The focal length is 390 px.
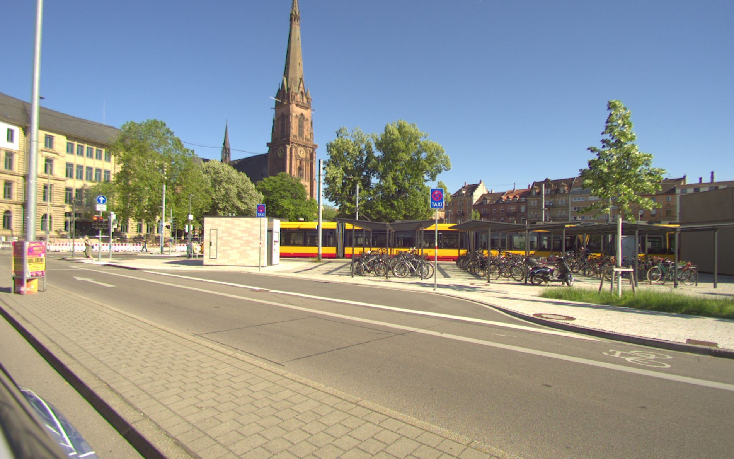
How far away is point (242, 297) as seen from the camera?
10839mm

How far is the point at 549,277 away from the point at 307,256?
22.0 m

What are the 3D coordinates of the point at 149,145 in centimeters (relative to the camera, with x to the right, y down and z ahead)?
(-3448, -1299, 6059)

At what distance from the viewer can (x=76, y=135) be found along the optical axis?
70.0m

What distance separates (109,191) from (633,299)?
70141 mm

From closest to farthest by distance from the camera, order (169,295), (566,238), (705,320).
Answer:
(705,320), (169,295), (566,238)

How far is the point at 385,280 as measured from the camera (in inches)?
641

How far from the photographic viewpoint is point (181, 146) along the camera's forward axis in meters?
64.5

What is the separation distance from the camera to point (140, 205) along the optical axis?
62.1 metres

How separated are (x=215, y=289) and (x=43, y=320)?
6127 mm

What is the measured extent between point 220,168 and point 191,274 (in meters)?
60.3

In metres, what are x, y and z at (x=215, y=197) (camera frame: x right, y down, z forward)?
(-27.52, -5.62, 69.75)

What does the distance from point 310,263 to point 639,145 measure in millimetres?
20231

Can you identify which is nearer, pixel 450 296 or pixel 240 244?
pixel 450 296

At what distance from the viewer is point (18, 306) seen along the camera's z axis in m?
7.71

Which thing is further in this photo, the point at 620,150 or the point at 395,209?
the point at 395,209

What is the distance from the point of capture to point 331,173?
202 feet

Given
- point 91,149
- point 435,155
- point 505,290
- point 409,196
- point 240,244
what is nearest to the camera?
point 505,290

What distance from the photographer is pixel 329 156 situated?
2426 inches

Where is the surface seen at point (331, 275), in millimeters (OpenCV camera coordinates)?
(-1648, 2108, 18034)

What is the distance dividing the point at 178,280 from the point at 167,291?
4.43m

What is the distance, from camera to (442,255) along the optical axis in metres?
32.3

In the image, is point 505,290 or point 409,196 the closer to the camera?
point 505,290
